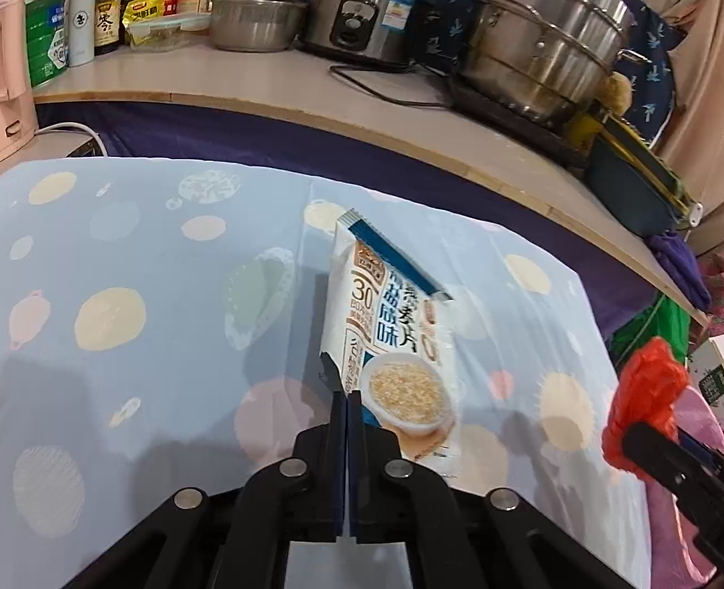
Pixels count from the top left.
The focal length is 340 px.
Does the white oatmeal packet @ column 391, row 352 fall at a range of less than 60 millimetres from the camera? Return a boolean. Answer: false
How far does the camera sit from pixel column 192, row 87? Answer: 331 millimetres
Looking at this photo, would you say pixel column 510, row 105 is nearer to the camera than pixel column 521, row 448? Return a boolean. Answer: false
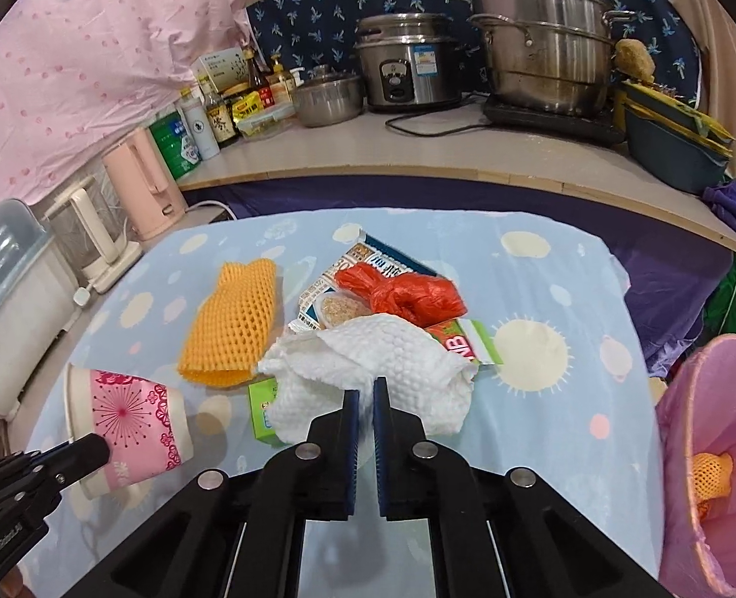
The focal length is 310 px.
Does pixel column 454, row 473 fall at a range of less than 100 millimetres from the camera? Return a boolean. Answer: true
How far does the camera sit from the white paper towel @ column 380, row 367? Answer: 131 millimetres
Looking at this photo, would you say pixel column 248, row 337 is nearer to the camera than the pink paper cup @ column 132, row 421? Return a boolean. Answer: false
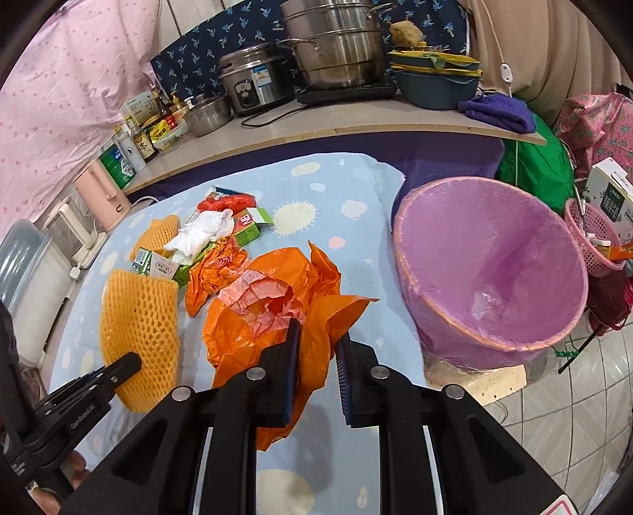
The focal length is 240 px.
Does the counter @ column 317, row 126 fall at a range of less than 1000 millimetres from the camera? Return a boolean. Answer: true
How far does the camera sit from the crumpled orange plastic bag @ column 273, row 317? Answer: 123 millimetres
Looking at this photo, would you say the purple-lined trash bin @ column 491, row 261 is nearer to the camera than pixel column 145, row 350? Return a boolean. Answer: false
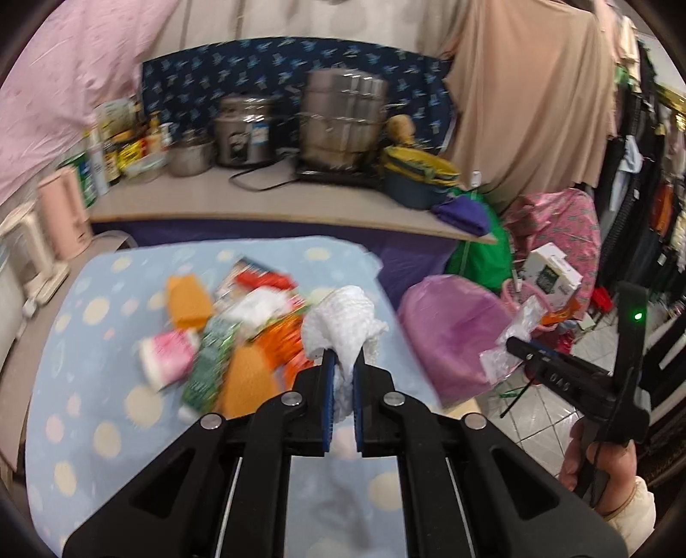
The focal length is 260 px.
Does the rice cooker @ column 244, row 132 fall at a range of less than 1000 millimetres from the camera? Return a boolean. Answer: true
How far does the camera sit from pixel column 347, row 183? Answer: 799 millimetres
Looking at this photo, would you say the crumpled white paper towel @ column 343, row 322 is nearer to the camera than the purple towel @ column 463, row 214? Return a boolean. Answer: true
